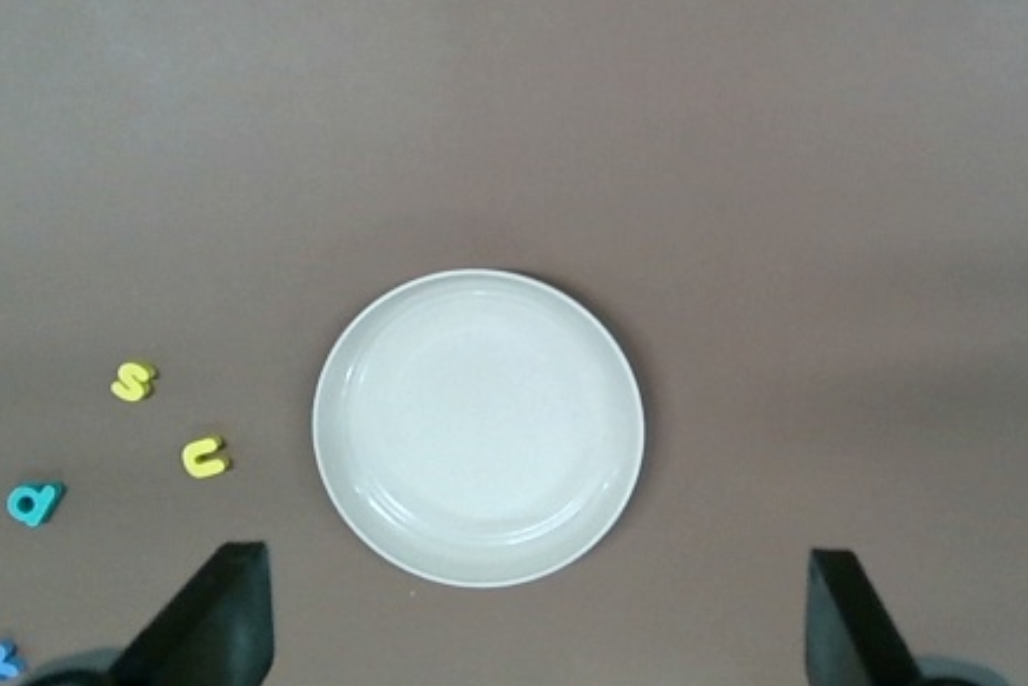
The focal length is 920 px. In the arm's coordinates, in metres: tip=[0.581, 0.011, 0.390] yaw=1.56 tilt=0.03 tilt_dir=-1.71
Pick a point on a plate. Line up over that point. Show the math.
Plate: pixel (477, 404)
Where the gripper would land: (602, 264)
Error right in the image ≈ -0.077 m
Error up in the image ≈ -0.086 m
Image right, in the arm's axes = (cos(yaw), sin(yaw)) = (cos(1.56), sin(1.56)) = (0.011, 1.000)
Image up, in the arm's axes = (-sin(yaw), cos(yaw)) = (-1.000, 0.011)
Move = error right * image right + error up * image up = -0.077 * (0.011, 1.000) + (-0.086) * (-1.000, 0.011) = (0.085, -0.078) m
Target = tip + move = (0.581, 0.011) + (0.085, -0.078) = (0.666, -0.067) m
Length of the move = sqrt(0.085^2 + (-0.078)^2) = 0.115 m
Lined up before the move (within 0.02 m)? 0.115 >= 0.02, so no
